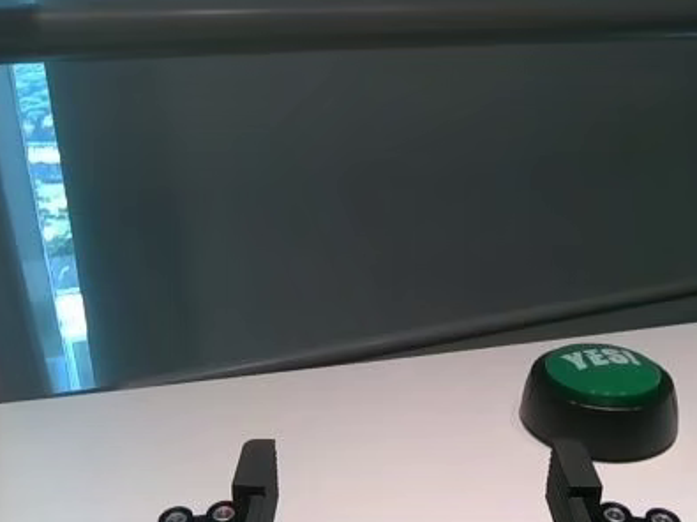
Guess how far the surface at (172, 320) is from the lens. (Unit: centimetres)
87.6 cm
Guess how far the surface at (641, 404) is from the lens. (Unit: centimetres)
35.0 cm
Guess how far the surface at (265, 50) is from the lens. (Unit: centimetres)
61.4 cm
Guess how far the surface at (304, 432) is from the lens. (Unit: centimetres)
39.4 cm
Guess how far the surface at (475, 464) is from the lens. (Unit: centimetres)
35.8 cm
